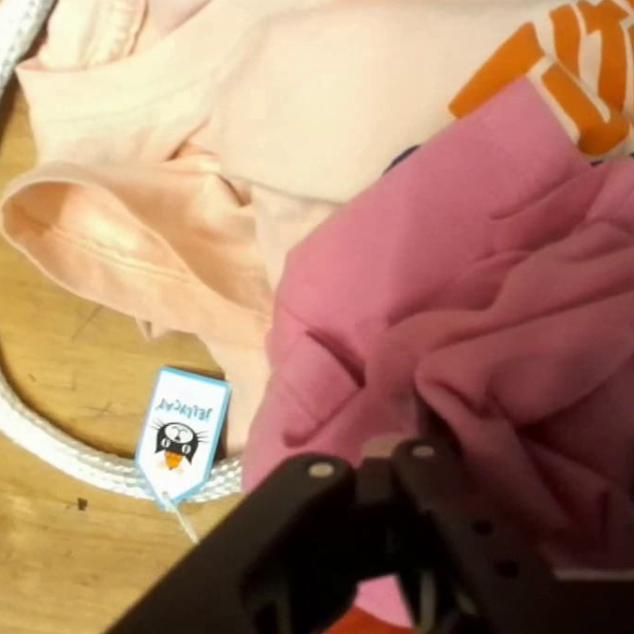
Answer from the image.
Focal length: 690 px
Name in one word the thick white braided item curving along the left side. rope
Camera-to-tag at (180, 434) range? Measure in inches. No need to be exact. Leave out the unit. 11
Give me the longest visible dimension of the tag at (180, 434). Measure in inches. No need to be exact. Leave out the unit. 2
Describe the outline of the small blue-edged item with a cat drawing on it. rectangle with one pointed end
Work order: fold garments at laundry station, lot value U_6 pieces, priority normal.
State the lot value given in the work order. U_6 pieces
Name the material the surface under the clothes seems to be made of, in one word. wood
